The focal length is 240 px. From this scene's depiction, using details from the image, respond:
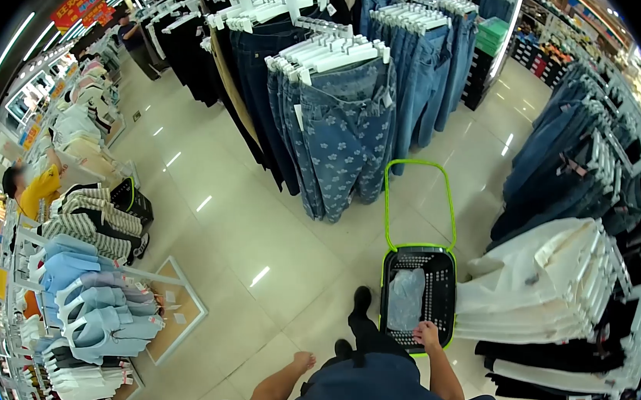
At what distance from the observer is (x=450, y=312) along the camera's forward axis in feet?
3.078

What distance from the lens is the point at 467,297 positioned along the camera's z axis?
30.53 inches

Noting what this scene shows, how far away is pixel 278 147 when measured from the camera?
1032 mm

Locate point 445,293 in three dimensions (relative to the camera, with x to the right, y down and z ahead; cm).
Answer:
(65.3, 46.8, 102.9)

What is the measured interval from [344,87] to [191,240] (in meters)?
1.789

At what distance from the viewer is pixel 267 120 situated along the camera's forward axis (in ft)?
2.915

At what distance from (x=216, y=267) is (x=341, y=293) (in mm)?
996

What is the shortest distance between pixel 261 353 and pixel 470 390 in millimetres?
1589

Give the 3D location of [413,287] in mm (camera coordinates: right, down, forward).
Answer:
(595, 542, 1340)

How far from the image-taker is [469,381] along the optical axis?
3.491 feet

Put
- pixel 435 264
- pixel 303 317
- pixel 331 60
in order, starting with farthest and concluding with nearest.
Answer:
pixel 303 317, pixel 435 264, pixel 331 60

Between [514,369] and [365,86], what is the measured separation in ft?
4.440

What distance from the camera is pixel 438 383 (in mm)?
380

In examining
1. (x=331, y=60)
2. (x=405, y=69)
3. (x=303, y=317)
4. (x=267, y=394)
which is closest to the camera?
(x=267, y=394)

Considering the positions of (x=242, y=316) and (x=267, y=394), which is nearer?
(x=267, y=394)

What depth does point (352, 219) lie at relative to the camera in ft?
5.401

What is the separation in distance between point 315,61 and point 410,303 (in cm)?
136.4

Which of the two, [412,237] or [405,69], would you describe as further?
[412,237]

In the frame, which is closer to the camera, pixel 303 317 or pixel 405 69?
pixel 405 69

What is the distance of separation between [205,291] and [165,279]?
1.144 feet

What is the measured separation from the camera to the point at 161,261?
1709mm

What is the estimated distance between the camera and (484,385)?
948mm

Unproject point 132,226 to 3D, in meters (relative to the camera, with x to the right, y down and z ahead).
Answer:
(-1.235, 0.134, 1.187)
